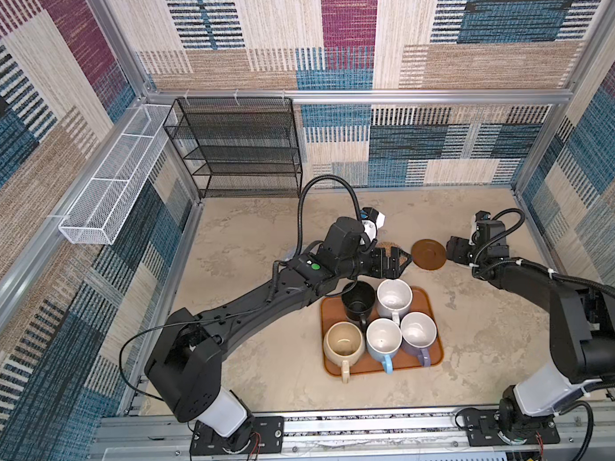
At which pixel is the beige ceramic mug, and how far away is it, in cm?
(344, 342), 86.6 cm
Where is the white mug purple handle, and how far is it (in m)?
(418, 330), 0.866 m
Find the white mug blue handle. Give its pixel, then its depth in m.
(384, 335), 0.833 m
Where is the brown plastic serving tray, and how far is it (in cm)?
(365, 332), 78.8 cm
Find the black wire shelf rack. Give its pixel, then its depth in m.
(232, 147), 1.115 m
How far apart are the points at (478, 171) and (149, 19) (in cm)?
107.7
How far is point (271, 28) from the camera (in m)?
0.826
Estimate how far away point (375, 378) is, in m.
0.827
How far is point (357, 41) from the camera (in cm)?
85.6
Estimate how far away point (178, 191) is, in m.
1.161
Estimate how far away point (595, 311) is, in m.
0.519
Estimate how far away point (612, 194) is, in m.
0.834
